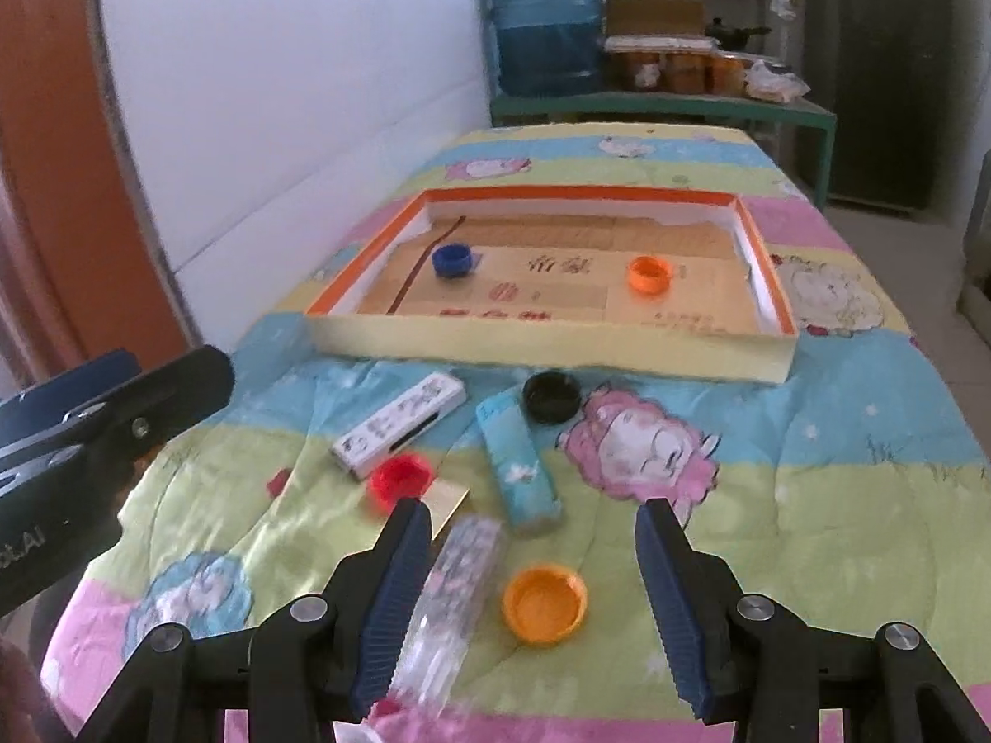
Input: Is the light-blue box seen at (518, 465) less broad than 1.6 inches? Write 1 for yes and 0 for no.
Output: 1
Input: With the orange cap seen at (650, 272) as the reference, is the blue cap seen at (455, 260) to its left or right in the image?
Output: Left.
Input: For horizontal centring in the photo, must the patterned cloth seen at (836, 489) travel left or right?
Output: Left.
Input: Which side is the blue cap seen at (455, 260) on compared to the orange-rimmed shallow box seen at (762, 275) in the image, right or left?
Output: Left.
Input: To get the orange cap seen at (650, 272) over to the light-blue box seen at (518, 465), would it have to move closer to the camera or farther from the camera?
Output: Closer.
Input: Quick one: is the patterned cloth seen at (836, 489) closer to the lens than the orange-rimmed shallow box seen at (762, 275), or farther?
Output: Closer.
Input: Toward the blue cap seen at (455, 260), does the red cap seen at (398, 479) need to move up or down in the image?
Output: Up.
